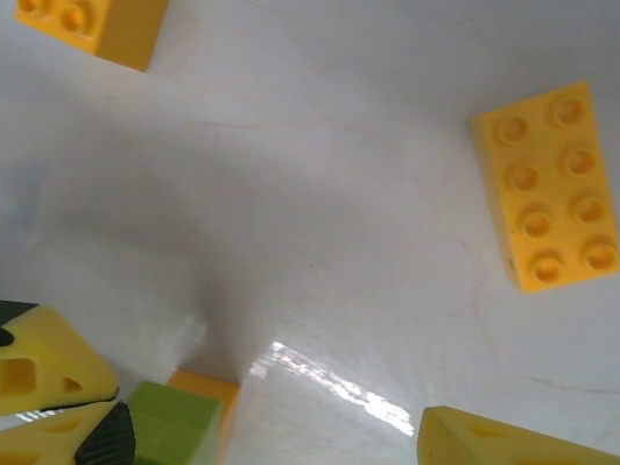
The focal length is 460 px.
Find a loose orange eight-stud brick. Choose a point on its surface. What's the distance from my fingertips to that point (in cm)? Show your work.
Where the fingertips would meet: at (273, 424), depth: about 9.4 cm
Loose orange eight-stud brick: at (549, 185), depth: about 14.8 cm
Forward = object depth - fingertip depth = 14.8 - 9.4 = 5.4 cm
Right of the fingertips: about 9.1 cm
Down from the fingertips: about -5.8 cm
Distance = sqrt(forward^2 + right^2 + down^2) = sqrt(5.4^2 + 9.1^2 + (-5.8)^2) = 12.1 cm
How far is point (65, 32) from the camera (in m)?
0.15
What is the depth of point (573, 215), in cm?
14.6
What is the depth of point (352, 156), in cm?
17.7
